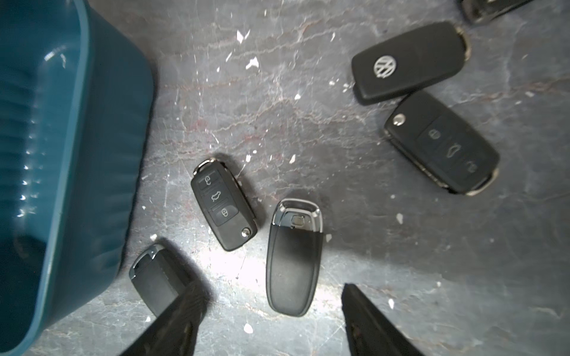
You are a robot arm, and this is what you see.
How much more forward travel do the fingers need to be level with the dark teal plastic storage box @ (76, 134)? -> 5.5 cm or so.
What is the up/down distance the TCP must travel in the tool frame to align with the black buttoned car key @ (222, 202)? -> 0.5 cm up relative to the gripper axis.
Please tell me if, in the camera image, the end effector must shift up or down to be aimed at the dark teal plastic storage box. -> That's a move up.
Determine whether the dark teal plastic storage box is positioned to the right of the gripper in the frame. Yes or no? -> no
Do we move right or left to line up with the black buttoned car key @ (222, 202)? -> Left, no doubt.
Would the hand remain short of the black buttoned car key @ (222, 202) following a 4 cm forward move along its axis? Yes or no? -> yes
